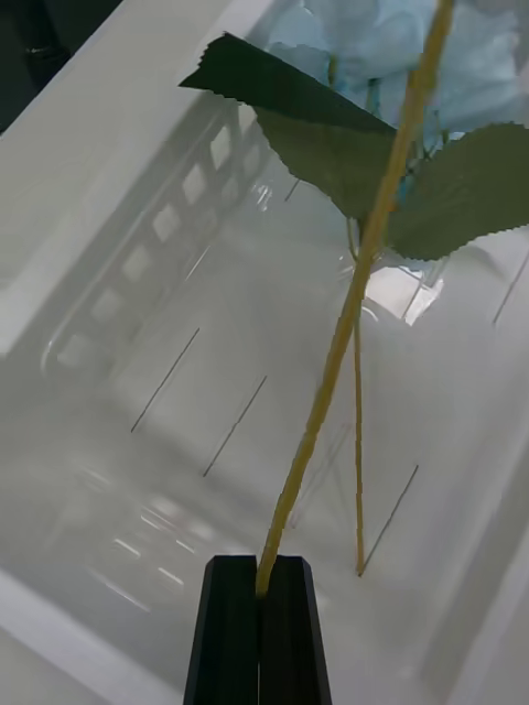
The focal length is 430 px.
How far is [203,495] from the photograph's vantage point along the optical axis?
0.256 meters

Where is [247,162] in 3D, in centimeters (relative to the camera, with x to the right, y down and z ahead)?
(-0.9, -11.7, 26.4)

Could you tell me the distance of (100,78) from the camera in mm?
302

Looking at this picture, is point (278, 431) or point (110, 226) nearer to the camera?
point (110, 226)

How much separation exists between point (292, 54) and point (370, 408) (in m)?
0.194

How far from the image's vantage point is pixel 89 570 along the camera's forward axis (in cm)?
24.6

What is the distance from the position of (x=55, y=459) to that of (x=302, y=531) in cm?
15.2

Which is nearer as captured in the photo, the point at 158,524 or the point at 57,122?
the point at 158,524

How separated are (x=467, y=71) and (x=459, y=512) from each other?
0.787 ft

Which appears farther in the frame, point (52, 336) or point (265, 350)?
point (265, 350)

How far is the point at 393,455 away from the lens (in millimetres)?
266

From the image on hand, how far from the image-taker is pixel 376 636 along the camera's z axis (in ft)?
0.813

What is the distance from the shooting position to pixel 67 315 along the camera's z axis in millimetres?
192

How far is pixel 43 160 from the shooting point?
29.0cm

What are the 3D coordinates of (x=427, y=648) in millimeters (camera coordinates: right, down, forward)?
(95, 171, 246)

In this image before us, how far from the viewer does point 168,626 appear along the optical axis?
0.800ft

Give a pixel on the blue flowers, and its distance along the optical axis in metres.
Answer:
[375,44], 0.178 metres

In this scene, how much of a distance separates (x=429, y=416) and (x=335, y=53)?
8.06 inches
